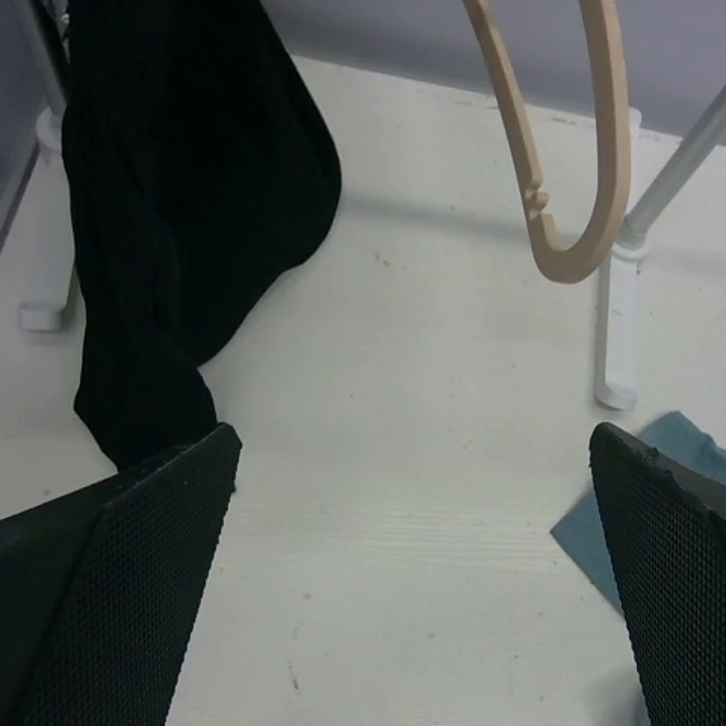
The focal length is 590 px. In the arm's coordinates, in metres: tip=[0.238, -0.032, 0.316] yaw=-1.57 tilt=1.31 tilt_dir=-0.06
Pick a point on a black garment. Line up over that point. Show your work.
Black garment: at (203, 162)
Going straight down, the gripper lands at: (329, 591)
Error right in the image: about -0.116 m
Error up in the image: about 0.266 m
Image right, in the arm's axes = (cos(yaw), sin(yaw)) = (cos(-1.57), sin(-1.57)) = (0.001, -1.000)
Image up, in the arm's axes = (-sin(yaw), cos(yaw)) = (1.000, 0.001)
Move = error right * image right + error up * image up = -0.116 * (0.001, -1.000) + 0.266 * (1.000, 0.001) = (0.266, 0.116) m
Target = tip + move = (0.238, -0.032) + (0.266, 0.116) = (0.504, 0.084) m
Length of the move = sqrt(0.266^2 + 0.116^2) = 0.290 m
Lined up before moving (within 0.02 m)? 0.290 >= 0.02, so no
